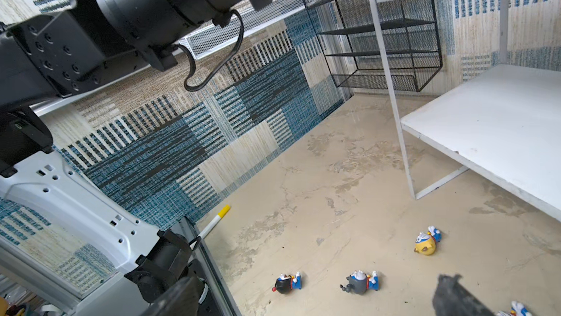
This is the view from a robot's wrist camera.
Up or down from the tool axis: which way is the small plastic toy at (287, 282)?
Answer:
Down.
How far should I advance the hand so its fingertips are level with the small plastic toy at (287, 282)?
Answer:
Approx. 21.5 cm.
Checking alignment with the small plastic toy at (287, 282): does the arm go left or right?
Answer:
Left.
